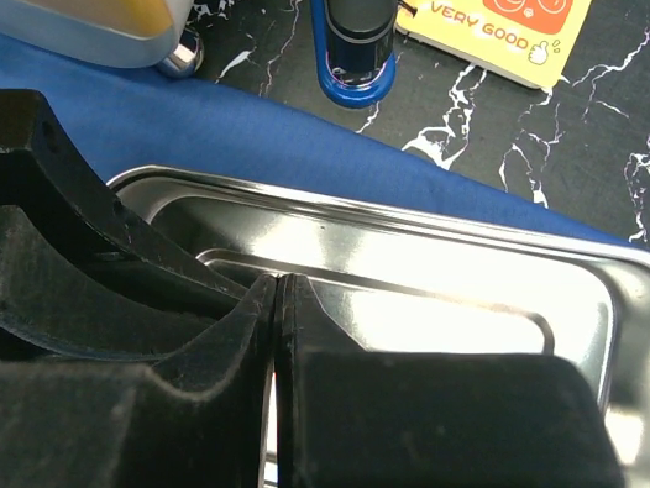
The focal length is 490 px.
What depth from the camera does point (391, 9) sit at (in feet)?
0.582

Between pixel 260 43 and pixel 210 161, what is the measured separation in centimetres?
6.4

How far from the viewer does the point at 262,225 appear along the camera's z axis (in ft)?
0.762

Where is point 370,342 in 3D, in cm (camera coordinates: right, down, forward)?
(2.1, 4.6, 23.1)

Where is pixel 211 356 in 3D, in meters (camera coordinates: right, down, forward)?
(-0.019, 0.019, 0.082)

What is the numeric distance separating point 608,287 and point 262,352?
0.193m

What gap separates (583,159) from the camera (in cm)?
23.1

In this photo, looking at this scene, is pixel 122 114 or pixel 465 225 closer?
pixel 465 225

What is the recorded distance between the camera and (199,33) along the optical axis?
238mm

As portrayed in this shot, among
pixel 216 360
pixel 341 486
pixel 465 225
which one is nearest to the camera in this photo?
pixel 341 486

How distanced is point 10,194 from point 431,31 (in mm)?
188

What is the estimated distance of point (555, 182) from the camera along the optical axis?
0.232 m

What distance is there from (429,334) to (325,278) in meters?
0.055

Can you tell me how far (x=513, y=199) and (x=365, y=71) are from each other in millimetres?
91

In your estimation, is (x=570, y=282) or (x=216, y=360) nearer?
(x=216, y=360)

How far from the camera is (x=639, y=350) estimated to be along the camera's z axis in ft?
0.689

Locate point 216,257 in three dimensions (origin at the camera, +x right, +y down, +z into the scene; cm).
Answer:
(-5.2, 0.6, 23.3)

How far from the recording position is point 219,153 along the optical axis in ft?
0.755

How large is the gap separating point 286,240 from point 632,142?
0.554 ft

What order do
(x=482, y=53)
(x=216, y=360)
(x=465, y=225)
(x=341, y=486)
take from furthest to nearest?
(x=482, y=53) > (x=465, y=225) > (x=216, y=360) > (x=341, y=486)

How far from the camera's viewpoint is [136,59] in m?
0.174

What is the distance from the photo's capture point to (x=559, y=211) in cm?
23.2

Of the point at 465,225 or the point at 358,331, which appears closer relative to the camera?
the point at 465,225
